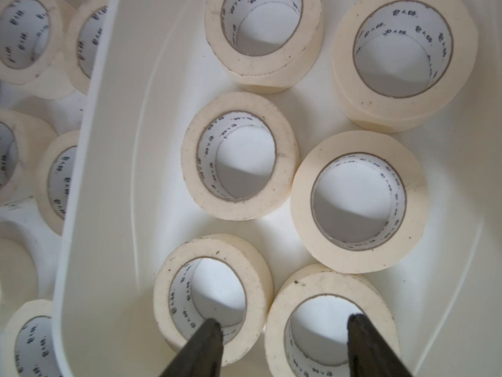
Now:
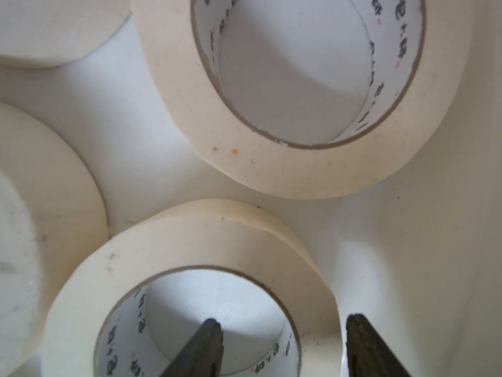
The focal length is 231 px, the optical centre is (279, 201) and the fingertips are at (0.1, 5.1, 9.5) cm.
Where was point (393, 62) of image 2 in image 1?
[441, 60]
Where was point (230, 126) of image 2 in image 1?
[367, 93]
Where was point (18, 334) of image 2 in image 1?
[284, 183]
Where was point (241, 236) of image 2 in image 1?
[374, 137]
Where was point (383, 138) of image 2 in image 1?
[439, 89]
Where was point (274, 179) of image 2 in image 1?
[387, 112]
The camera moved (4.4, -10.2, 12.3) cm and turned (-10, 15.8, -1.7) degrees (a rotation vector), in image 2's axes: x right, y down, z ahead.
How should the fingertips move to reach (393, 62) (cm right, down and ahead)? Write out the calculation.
Match in image 1: (441, 60)
Lens distortion: small, but non-square pixels can throw off triangulation
Estimated depth ≈ 10.3 cm
Right of the camera ≈ 5.1 cm
Down from the camera ≈ -5.8 cm
From the fingertips = (right, down, depth) - fingertips = (5.1, -5.8, 10.3) - (0.1, 5.1, 9.5) = (5.0, -10.9, 0.8) cm
Between the fingers? no
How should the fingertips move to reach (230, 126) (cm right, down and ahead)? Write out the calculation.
Match in image 1: (367, 93)
Lens distortion: small
Corrected for the turn = (367, 93) rotated by (10, -15.8, 1.7) degrees = (308, 51)
Shift in x = 308 - 230 = 78 px
Pixels from centre = 308 - 279 = 29 px
Depth = (focal length · move right - pixels from centre · move ahead) / shift = (231 · 4.4 - 29 · 12.3) / 78 = (1016.4 - 356.7) / 78 = 659.7 / 78 = 8.5 cm
Right of the camera ≈ -1.8 cm
Down from the camera ≈ -2.6 cm
From the fingertips = (right, down, depth) - fingertips = (-1.8, -2.6, 8.5) - (0.1, 5.1, 9.5) = (-1.9, -7.7, -1.0) cm
Between the fingers? no
